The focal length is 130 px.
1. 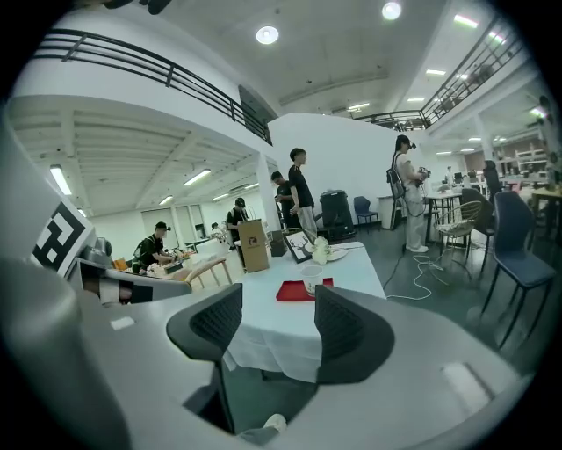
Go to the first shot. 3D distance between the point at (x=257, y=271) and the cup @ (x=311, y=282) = 1.3 feet
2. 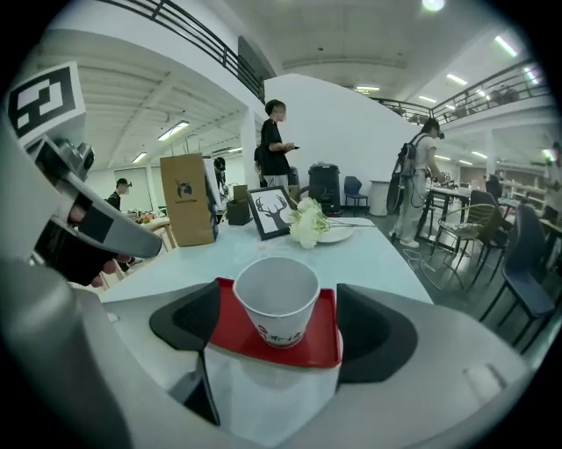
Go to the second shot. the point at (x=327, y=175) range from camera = 7.2 feet
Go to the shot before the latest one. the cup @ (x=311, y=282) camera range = 1.3 feet
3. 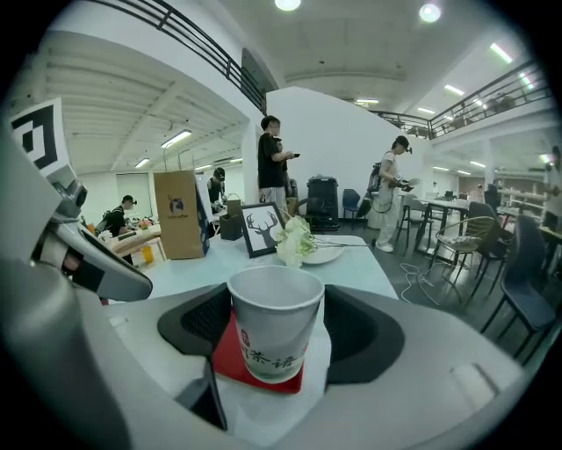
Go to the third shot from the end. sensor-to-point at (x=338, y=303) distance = 0.2 feet
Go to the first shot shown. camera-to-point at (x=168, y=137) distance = 5.4 feet
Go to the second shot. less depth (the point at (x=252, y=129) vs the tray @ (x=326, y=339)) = the tray @ (x=326, y=339)
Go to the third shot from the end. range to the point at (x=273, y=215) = 10.0 feet
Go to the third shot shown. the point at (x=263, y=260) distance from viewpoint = 1.2 feet
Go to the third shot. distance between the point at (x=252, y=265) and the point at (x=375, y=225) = 9.3 feet
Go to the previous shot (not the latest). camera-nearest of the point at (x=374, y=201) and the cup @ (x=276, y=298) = the cup @ (x=276, y=298)
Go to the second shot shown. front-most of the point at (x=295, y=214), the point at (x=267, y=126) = the point at (x=295, y=214)
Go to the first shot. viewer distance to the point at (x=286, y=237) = 2.6 feet
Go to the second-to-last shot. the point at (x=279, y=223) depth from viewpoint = 1.4 feet
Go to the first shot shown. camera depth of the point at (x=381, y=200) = 8.1 feet
